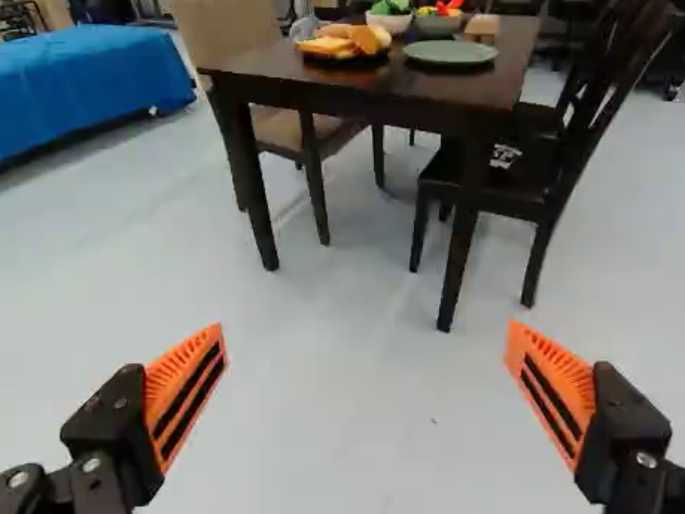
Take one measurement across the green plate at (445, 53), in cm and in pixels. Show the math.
True size ≈ 24.5 cm
Edges: (405, 53), (496, 53)
Apparent size = 496 − 405 = 91 px
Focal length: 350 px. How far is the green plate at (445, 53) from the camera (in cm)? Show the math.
Distance = focal length × true size / apparent size = 350 × 24.5 / 91 = 94.2 cm
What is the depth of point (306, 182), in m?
1.80
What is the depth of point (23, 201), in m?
1.72
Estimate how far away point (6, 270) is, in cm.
136.0
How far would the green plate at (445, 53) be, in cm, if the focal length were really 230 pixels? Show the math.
Distance = focal length × true size / apparent size = 230 × 24.5 / 91 = 61.9 cm
